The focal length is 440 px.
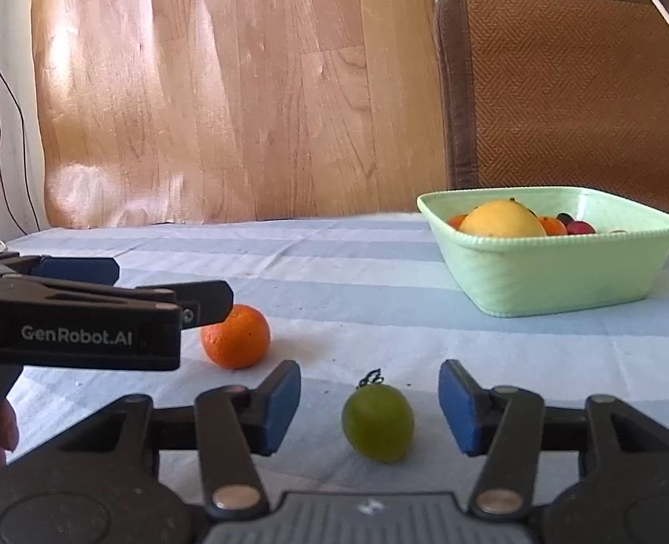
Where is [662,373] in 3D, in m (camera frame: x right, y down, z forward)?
(0.164, 0.053, 0.176)

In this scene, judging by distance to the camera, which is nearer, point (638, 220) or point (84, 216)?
point (638, 220)

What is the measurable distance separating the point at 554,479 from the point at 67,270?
0.25 metres

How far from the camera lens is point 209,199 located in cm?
65.0

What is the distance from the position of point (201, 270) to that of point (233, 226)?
20.5 cm

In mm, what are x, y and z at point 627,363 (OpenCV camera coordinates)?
(150, 49, 190)

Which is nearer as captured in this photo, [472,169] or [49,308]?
[49,308]

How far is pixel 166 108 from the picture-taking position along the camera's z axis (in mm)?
622

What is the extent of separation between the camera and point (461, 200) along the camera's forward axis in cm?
38.2

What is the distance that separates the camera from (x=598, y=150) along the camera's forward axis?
1.462 ft

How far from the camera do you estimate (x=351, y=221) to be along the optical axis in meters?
0.56

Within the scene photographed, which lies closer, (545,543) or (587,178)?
(545,543)

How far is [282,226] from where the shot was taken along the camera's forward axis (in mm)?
566

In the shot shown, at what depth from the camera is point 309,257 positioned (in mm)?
411

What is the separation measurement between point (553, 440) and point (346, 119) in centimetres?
52.3

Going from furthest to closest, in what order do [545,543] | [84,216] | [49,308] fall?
1. [84,216]
2. [49,308]
3. [545,543]

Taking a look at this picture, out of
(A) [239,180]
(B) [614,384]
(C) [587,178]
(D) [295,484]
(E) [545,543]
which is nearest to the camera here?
(E) [545,543]

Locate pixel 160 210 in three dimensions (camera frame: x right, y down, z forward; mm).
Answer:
(-281, -97, 676)

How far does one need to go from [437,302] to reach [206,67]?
1.636 feet

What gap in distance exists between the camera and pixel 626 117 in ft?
1.38

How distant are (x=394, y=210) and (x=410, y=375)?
0.39 m

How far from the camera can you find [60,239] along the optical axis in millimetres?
627

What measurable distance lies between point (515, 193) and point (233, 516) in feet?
1.27
